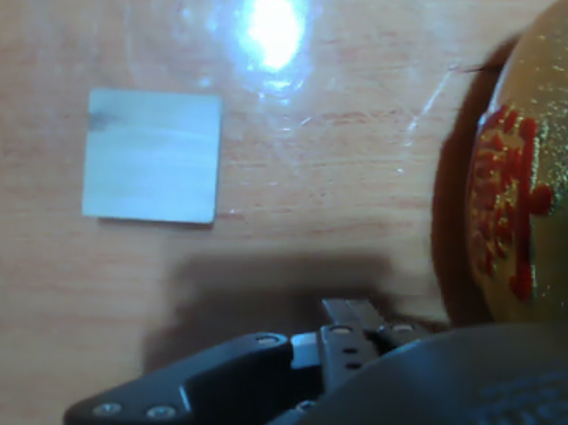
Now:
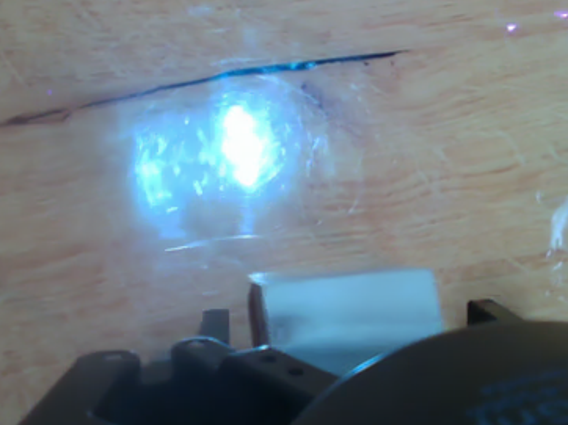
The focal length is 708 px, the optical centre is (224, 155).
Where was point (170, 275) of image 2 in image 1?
[45, 81]
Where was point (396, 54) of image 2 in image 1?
out of view
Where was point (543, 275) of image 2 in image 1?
[342, 130]
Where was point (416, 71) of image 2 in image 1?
out of view
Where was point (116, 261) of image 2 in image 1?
[4, 63]
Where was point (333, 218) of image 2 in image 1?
[183, 58]
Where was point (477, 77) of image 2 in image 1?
out of view
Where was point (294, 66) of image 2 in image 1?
out of view
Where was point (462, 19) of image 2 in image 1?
out of view
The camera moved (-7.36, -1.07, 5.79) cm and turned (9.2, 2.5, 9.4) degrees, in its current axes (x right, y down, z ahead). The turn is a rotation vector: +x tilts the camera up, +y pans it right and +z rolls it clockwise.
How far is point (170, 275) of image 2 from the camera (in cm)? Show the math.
Same point in image 1: (45, 81)
Lens distortion: small
Corrected for the turn = (45, 81) rotated by (-9.2, -2.5, -9.4) degrees = (11, 227)
Shift in x = 11 - 170 = -159 px
Pixels from centre = 11 - 224 = -213 px
Depth = (focal length * move right - pixels from centre * move ahead) / shift = (708 * (-7.36) - (-213) * 5.79) / (-159) = (-5210.88 - (-1233.27)) / (-159) = -3977.61 / (-159) = 25.0 cm
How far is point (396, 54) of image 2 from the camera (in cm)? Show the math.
Same point in image 1: out of view, so can't triangulate
Depth by eye: about 26.5 cm
